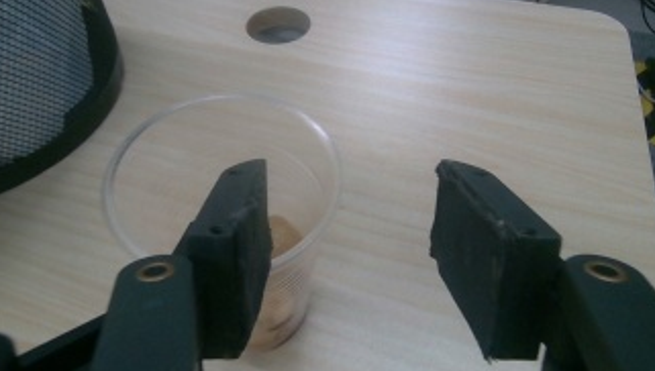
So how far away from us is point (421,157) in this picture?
25.7 centimeters.
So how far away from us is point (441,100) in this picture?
28.3 centimeters.
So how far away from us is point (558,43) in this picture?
31.6 centimeters.
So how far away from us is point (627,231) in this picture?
23.0 centimeters.
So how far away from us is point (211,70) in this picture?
30.1 centimeters.
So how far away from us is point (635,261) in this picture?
22.0 centimeters.
